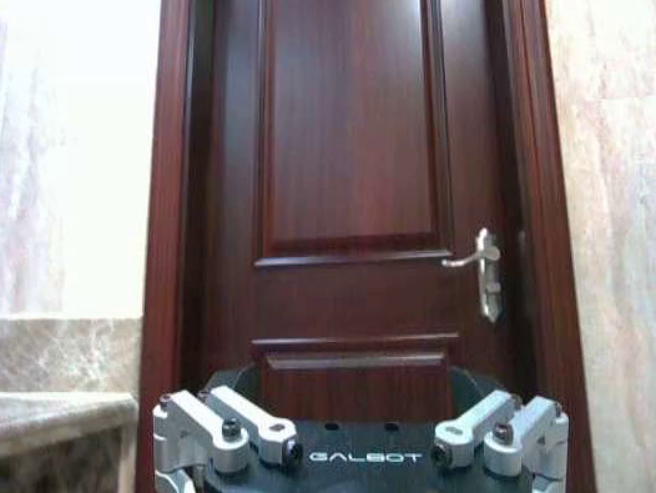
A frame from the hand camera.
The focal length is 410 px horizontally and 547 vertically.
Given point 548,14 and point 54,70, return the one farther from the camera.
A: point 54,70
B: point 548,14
A
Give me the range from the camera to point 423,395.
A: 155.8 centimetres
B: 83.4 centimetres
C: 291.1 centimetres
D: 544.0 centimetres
B
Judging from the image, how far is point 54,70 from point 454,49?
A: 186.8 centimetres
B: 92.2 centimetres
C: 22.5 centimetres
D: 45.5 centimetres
B
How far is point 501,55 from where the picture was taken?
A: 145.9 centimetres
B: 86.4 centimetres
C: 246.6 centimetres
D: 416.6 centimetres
B
